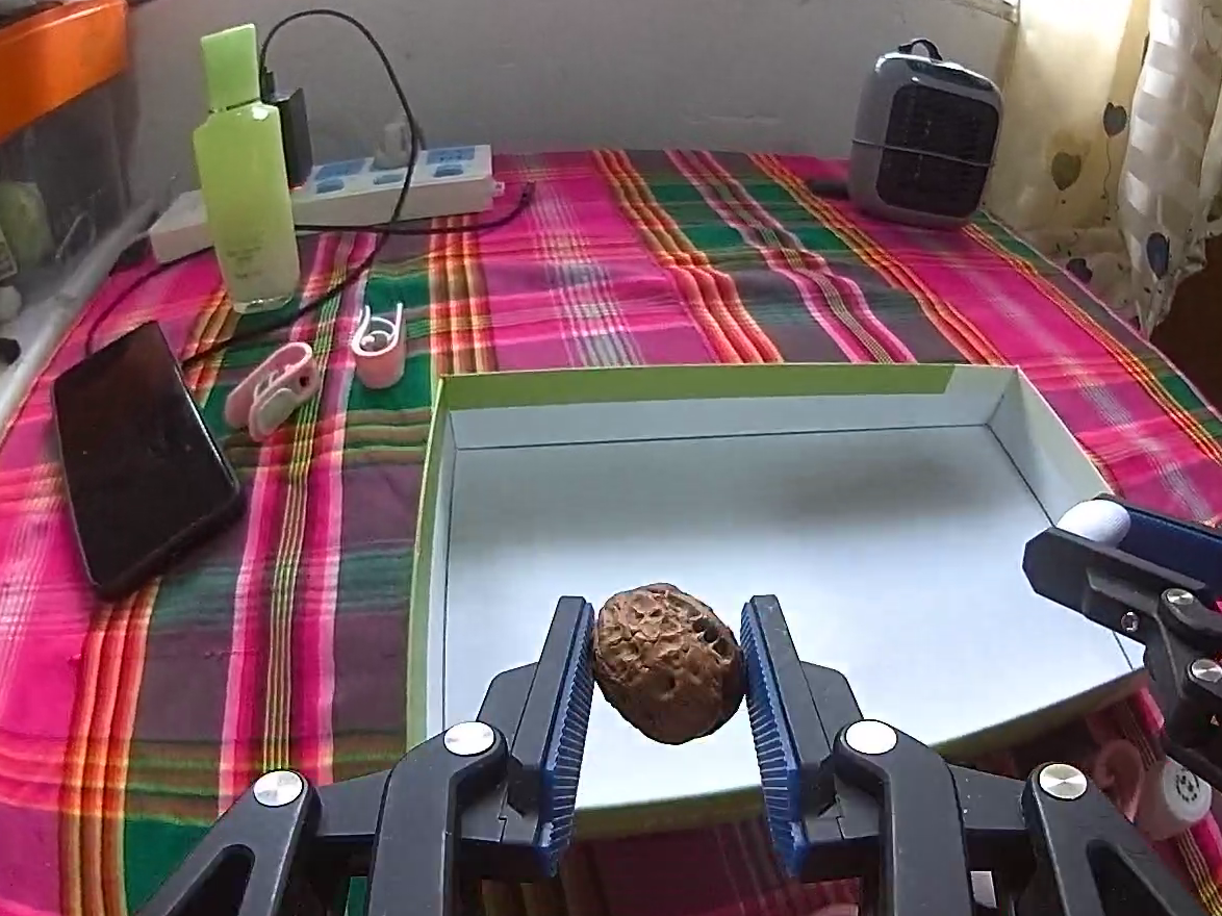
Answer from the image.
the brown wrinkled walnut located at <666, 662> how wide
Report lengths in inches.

Approx. 1.2 inches.

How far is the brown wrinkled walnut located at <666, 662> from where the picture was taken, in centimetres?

Approx. 9.9 centimetres.

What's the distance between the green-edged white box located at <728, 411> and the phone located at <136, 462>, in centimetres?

Approx. 24.5 centimetres.

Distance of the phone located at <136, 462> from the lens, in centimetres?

Approx. 19.6 centimetres.

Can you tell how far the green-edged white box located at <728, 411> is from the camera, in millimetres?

Approx. 243 millimetres.

